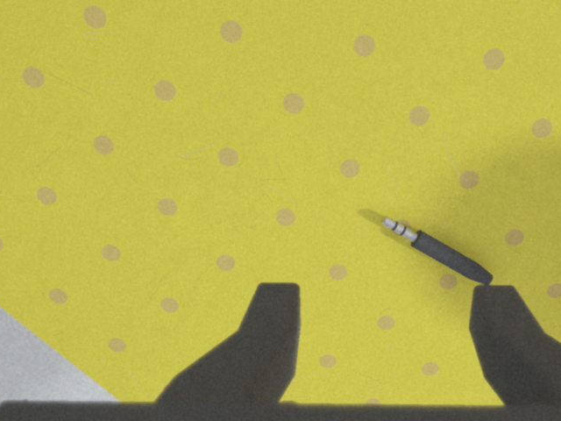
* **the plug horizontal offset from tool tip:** Right: 1.0 inches
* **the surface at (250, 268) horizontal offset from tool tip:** Left: 1.7 inches
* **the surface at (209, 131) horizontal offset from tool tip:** Left: 2.1 inches
